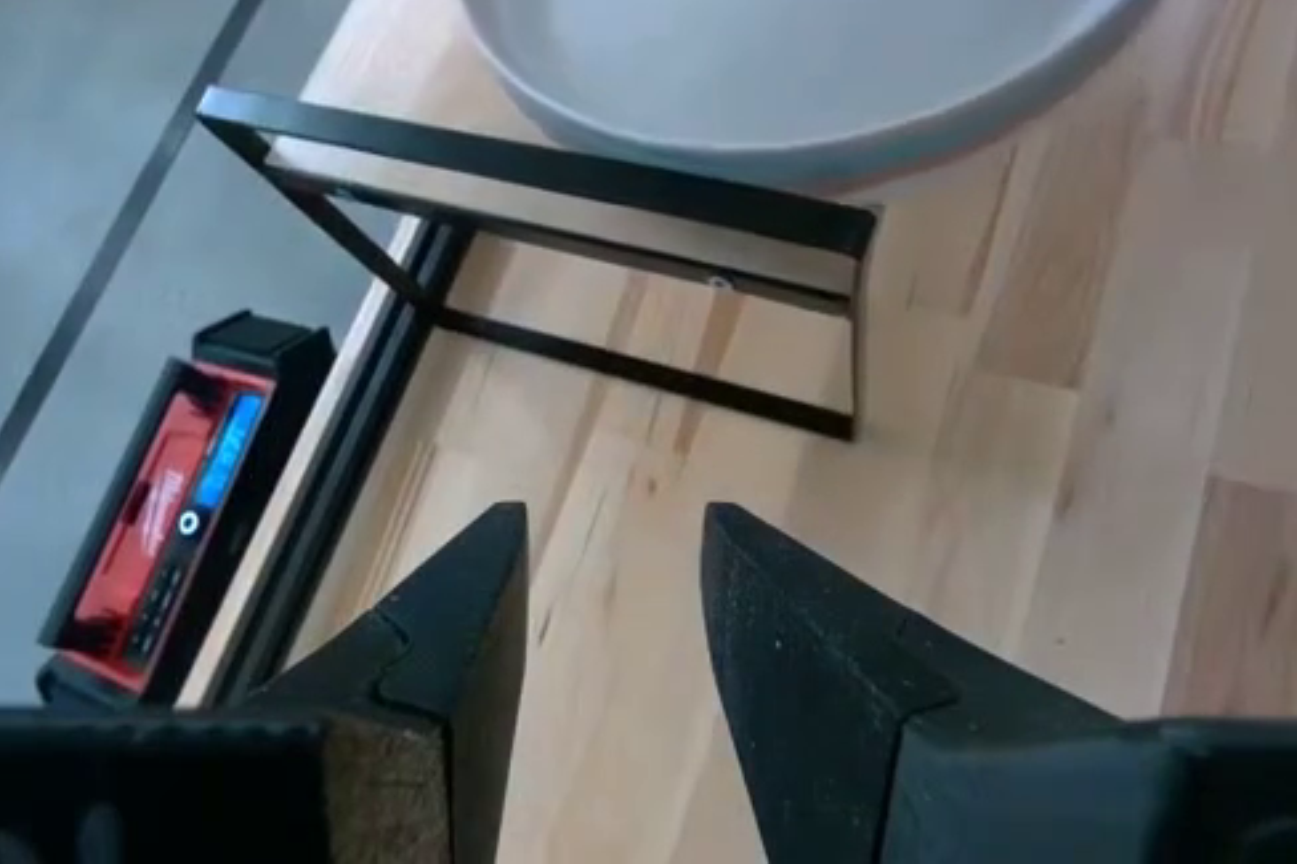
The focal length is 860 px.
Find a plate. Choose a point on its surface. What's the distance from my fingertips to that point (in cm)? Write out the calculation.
Where the fingertips would meet: pixel (627, 543), depth ≈ 11.0 cm
Plate: pixel (764, 43), depth ≈ 23.5 cm
Forward = object depth − fingertip depth = 23.5 − 11.0 = 12.5 cm
Right of the fingertips ≈ 4.9 cm
Down from the fingertips ≈ -11.5 cm
Straight-line distance = √(forward² + right² + down²) = √(12.5² + 4.9² + (-11.5)²) = 17.7 cm
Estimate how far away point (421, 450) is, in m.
0.400
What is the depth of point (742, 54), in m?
0.235
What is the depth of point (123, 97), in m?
1.896
